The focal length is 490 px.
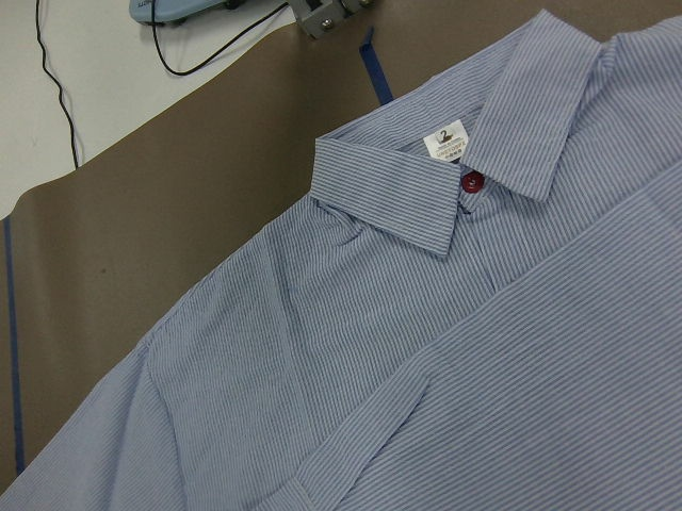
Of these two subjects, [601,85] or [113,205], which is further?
[113,205]

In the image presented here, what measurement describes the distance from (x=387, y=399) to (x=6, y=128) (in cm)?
74.8

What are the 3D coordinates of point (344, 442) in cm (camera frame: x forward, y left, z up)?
(29.7, -0.1, -11.4)

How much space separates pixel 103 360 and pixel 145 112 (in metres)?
0.340

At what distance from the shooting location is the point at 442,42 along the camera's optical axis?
1.100 ft

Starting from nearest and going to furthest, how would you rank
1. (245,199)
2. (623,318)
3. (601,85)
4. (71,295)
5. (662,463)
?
1. (662,463)
2. (623,318)
3. (601,85)
4. (245,199)
5. (71,295)

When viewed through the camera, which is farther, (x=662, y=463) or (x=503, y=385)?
(x=503, y=385)

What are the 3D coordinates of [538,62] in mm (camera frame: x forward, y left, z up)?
(284, -113, 111)

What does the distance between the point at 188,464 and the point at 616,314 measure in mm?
288

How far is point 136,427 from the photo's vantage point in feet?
1.201

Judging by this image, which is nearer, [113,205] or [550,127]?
[550,127]

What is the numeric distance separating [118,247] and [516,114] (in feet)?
1.093

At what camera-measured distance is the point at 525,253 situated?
0.279 m

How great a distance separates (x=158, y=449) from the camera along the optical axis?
1.158 feet

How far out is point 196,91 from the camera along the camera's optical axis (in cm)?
42.5

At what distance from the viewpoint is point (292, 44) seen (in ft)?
1.270

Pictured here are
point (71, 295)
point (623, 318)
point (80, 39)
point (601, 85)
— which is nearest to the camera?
point (623, 318)

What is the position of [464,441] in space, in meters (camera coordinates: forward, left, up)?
(0.268, -0.066, -0.102)

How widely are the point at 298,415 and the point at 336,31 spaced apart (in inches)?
10.99

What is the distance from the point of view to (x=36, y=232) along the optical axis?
0.476 metres

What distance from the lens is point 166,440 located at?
352 millimetres

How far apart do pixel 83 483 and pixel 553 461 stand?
1.100 ft

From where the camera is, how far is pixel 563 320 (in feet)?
0.857
